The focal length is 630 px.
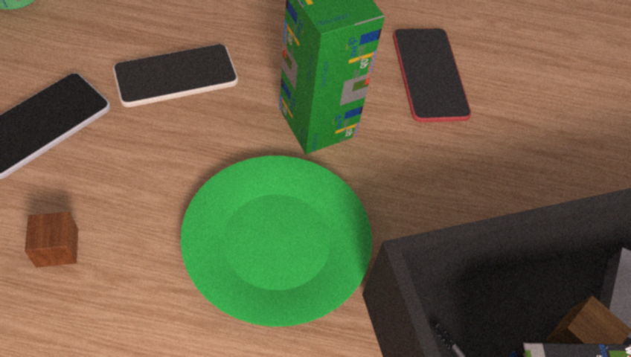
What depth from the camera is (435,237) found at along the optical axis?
548 mm

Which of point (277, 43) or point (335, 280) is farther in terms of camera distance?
point (277, 43)

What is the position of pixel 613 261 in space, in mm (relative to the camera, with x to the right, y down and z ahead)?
(318, 88, 668)

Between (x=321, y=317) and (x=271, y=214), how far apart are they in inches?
5.12

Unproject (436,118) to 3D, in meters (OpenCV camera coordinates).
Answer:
(0.148, -0.073, 0.766)

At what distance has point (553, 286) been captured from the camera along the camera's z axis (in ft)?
2.173

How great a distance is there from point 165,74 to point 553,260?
0.499m

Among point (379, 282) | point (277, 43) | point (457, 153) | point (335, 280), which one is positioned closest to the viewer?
point (379, 282)

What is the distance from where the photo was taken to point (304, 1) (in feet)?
1.932

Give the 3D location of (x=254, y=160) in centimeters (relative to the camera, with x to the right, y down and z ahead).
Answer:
(-6.8, -2.0, 69.8)

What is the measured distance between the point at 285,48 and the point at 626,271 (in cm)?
42.3

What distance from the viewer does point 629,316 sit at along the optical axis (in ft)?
2.026

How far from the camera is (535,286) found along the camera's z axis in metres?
0.660

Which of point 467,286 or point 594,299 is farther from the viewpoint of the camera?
point 467,286

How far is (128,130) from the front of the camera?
726 millimetres

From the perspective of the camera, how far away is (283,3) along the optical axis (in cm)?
86.2

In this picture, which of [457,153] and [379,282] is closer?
[379,282]

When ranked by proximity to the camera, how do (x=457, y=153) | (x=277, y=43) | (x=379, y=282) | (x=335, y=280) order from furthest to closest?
(x=277, y=43) → (x=457, y=153) → (x=335, y=280) → (x=379, y=282)

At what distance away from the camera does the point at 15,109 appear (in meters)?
0.718

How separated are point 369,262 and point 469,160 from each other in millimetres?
188

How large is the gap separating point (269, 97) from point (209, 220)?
0.190 meters

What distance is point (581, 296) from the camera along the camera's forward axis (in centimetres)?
65.9

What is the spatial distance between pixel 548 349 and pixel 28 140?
569 mm
